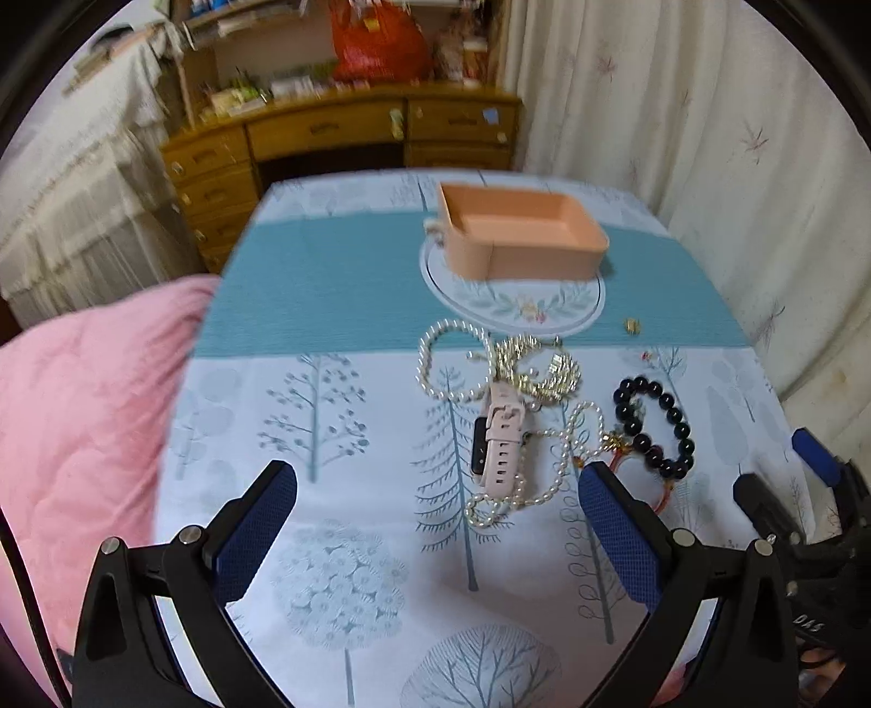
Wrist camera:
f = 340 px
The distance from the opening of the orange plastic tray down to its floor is 4.6 centimeters.
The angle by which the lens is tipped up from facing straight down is 37°.
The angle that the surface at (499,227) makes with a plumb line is 87°.
